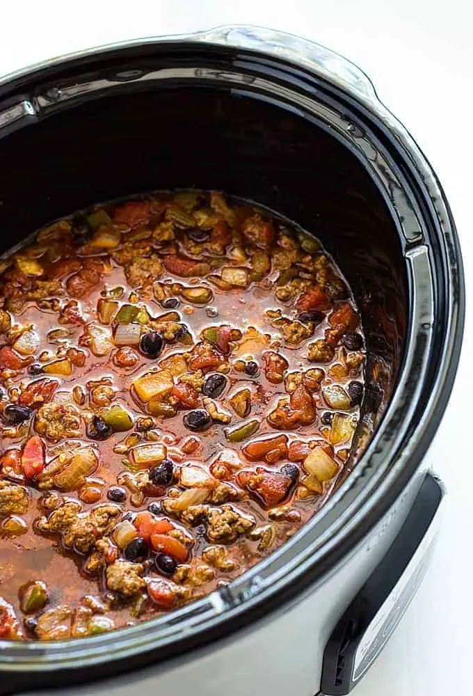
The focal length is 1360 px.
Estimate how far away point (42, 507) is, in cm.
65.7
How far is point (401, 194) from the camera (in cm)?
61.5
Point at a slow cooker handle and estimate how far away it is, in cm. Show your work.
Position in the image: (295, 55)
Edge pixels: (197, 33), (373, 87)
Size in the image = sqrt((373 - 197)^2 + (87 - 33)^2) = 184 px
Actual size ≈ 9.1 cm
Distance from the camera = focal length * actual size / size in the image = 1360 * 9.1 / 184 = 67.3 cm
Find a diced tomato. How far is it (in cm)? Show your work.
Position in the image: (266, 485)
Edge pixels: (238, 475), (286, 492)
Size in the image = sqrt((286 - 238)^2 + (492 - 475)^2) = 51 px
Actual size ≈ 2.5 cm
Distance from the camera = focal length * actual size / size in the image = 1360 * 2.5 / 51 = 66.7 cm
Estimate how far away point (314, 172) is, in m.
0.71
